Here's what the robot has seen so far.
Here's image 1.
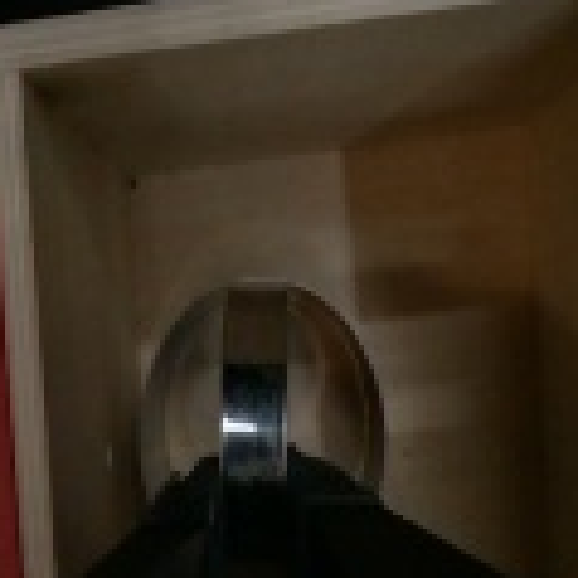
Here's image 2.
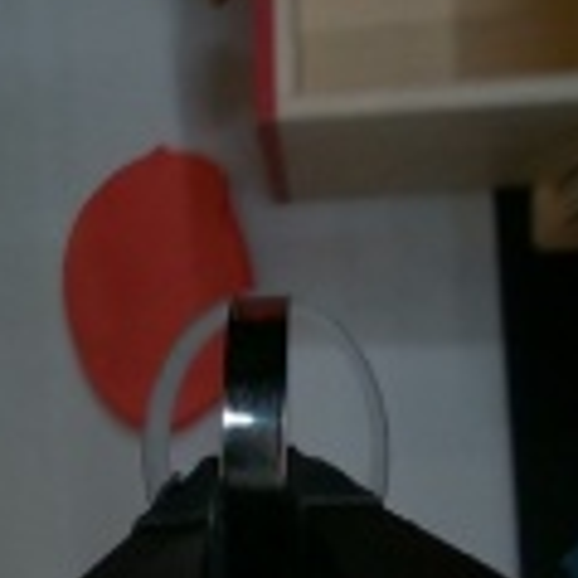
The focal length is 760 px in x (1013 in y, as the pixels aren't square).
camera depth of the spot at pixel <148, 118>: 30 centimetres.
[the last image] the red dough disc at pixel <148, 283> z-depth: 29 centimetres.
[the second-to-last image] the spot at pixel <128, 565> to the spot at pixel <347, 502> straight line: 4 centimetres.
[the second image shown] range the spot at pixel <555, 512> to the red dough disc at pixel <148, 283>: 16 centimetres.
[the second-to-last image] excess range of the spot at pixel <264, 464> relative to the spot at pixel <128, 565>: 3 centimetres.
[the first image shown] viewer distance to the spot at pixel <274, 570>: 12 centimetres.
